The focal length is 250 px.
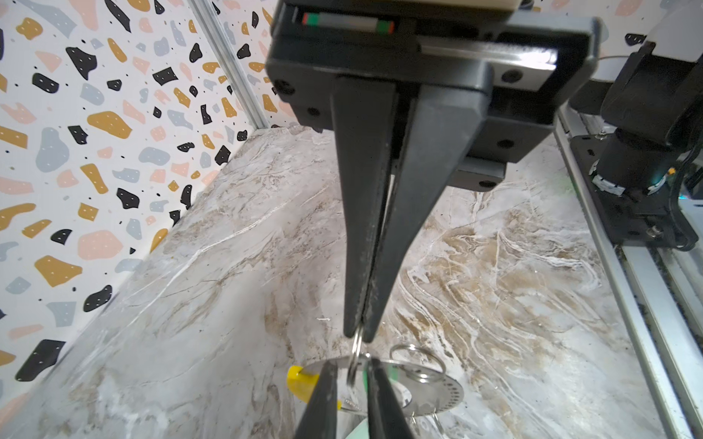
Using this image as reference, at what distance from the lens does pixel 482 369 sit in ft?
0.799

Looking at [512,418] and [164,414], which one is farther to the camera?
[164,414]

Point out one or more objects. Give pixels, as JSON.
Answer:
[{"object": "small wire ring", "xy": [353, 361]}]

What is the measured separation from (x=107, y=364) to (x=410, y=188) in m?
0.500

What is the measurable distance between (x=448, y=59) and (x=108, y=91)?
0.638 metres

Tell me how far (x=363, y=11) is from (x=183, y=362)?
40.8 cm

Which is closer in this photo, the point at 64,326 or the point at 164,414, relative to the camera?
the point at 164,414

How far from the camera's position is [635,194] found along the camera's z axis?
31.5 cm

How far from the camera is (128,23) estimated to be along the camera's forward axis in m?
0.500

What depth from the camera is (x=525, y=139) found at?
9.6 centimetres

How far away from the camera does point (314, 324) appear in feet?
1.038

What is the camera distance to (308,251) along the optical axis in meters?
0.399

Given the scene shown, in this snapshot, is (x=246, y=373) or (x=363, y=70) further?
(x=246, y=373)

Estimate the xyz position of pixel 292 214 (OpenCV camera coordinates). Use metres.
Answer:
(-0.108, -0.007, 0.468)

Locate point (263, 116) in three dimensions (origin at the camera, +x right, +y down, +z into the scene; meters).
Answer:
(-0.273, -0.294, 0.797)

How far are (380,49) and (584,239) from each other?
0.363 m

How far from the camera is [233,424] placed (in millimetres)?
261

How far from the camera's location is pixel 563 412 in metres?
0.210
